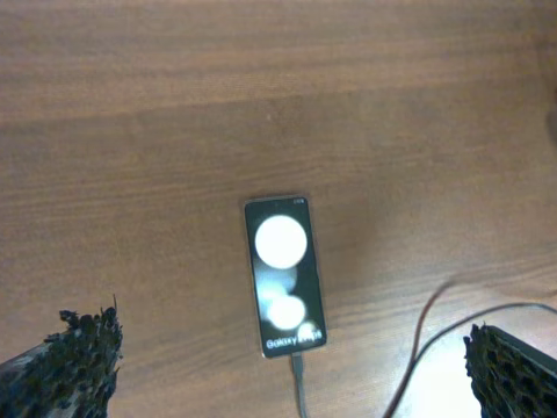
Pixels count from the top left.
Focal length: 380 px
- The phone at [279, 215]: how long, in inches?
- 6.5 in.
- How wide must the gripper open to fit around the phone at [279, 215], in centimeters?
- 6.9 cm.
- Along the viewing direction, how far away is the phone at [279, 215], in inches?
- 16.0 in.
